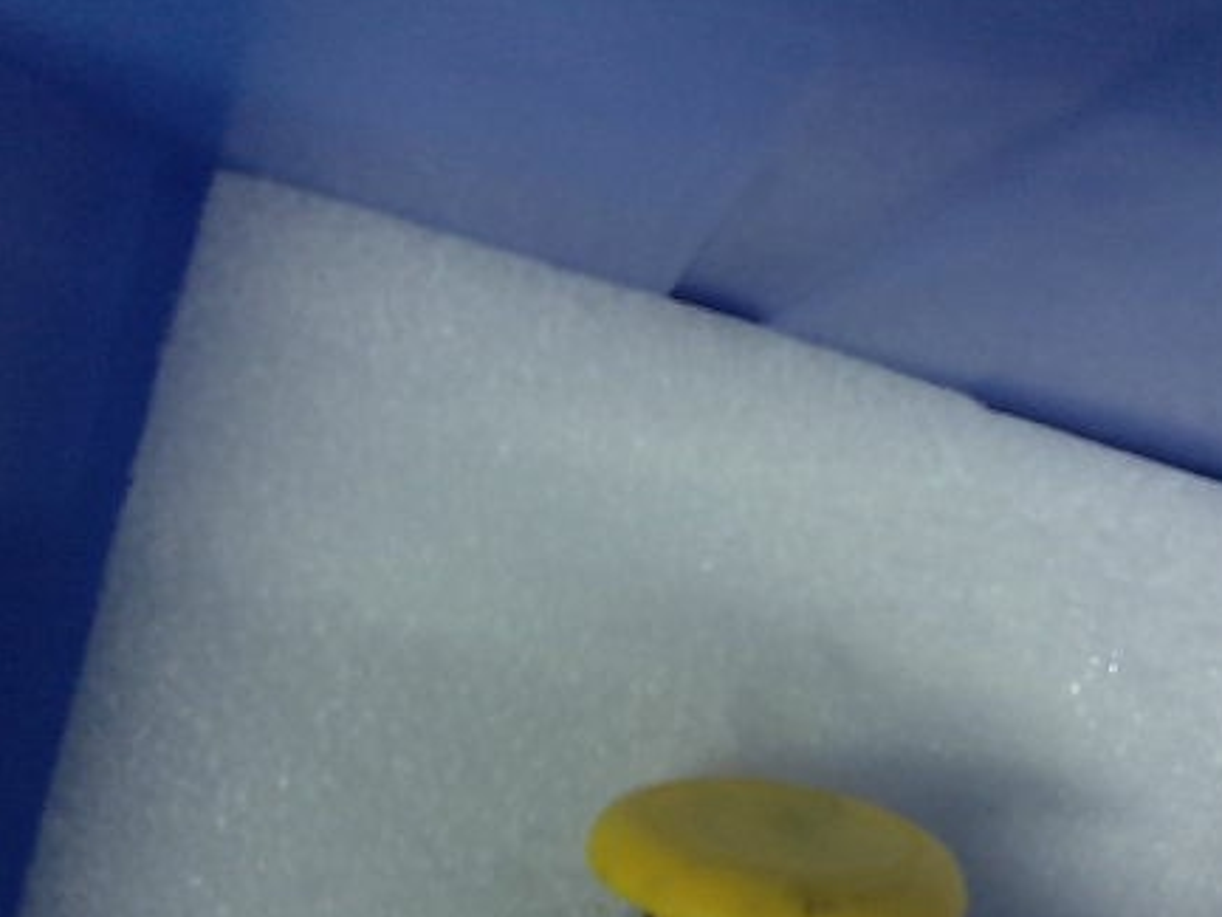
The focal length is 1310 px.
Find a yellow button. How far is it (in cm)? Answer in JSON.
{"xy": [771, 878], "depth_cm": 12.5}
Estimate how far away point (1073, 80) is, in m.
0.062
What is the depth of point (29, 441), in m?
0.131
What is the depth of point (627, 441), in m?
0.149
